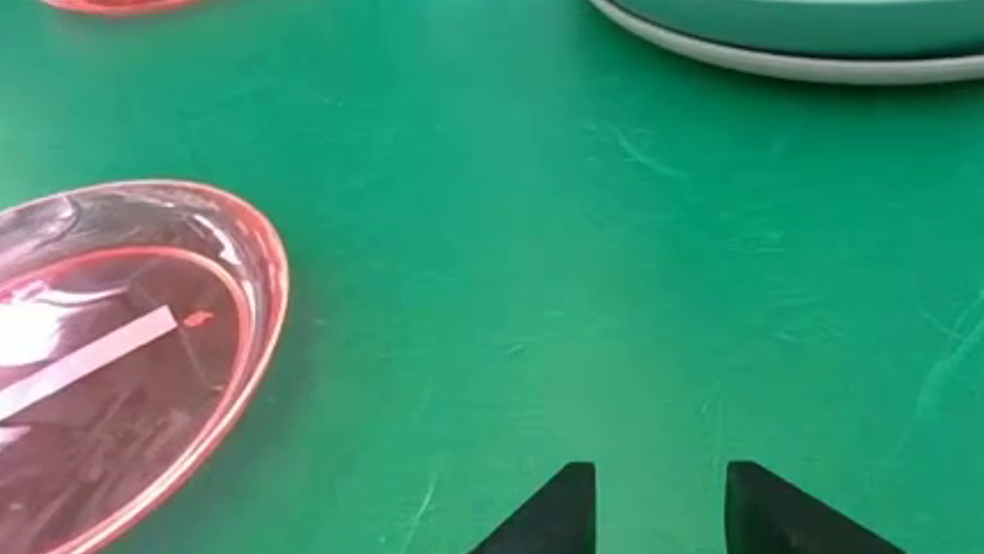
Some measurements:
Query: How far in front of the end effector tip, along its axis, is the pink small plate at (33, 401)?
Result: 8.7cm
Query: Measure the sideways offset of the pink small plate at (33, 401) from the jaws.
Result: left: 16.1cm
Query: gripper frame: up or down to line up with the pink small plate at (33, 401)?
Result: down
